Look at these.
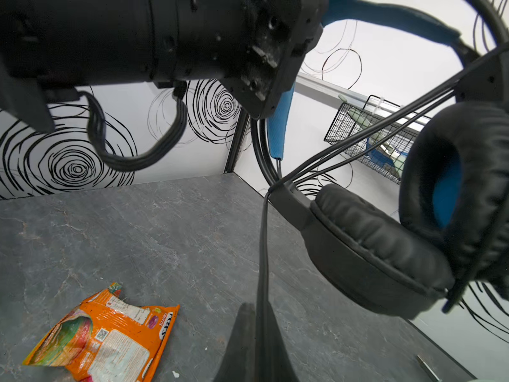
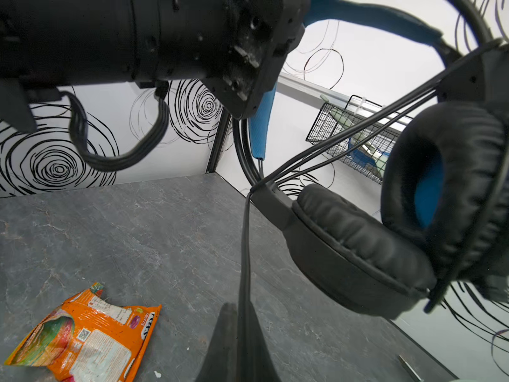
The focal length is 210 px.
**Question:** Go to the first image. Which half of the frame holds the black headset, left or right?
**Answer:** Right

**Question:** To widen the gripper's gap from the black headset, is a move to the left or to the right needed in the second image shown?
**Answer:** Left

